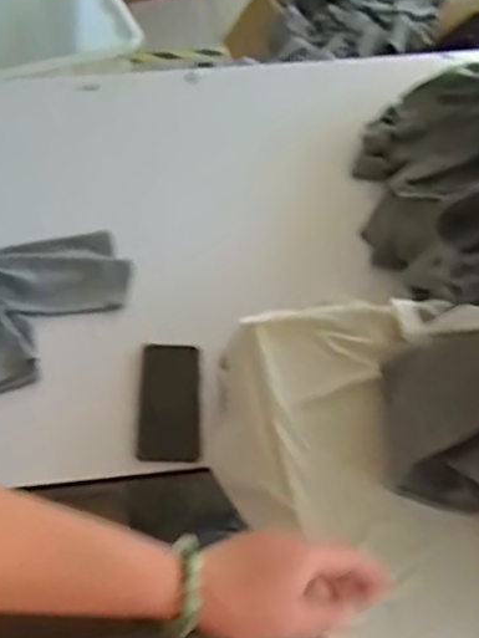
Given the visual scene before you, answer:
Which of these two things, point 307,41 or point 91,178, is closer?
point 91,178

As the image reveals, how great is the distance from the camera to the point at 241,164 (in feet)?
5.151

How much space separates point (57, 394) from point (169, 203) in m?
0.807

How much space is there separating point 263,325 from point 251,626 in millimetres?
387

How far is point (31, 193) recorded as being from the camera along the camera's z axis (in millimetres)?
1466

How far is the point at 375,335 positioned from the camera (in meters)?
0.802

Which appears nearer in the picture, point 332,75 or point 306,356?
point 306,356

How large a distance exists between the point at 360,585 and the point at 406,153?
30.35 inches

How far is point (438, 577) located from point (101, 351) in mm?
475

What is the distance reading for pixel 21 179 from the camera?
1432 millimetres

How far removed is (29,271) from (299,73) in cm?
76.6

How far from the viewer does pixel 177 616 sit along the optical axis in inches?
17.35

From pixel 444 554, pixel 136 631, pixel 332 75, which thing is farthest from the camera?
pixel 332 75

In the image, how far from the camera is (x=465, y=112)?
1.089 m

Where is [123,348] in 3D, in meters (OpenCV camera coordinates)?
(-0.147, 0.039, 0.895)

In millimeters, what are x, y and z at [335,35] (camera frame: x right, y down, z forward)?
(244, -742, 2044)

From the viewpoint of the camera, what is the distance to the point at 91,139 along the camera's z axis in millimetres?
1427

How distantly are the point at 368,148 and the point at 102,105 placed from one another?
0.525 metres

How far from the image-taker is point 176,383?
852mm

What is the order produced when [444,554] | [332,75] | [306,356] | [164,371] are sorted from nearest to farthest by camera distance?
[444,554] → [306,356] → [164,371] → [332,75]

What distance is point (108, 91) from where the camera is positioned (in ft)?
4.524

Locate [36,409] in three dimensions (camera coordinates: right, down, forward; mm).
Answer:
(-244, 109, 835)
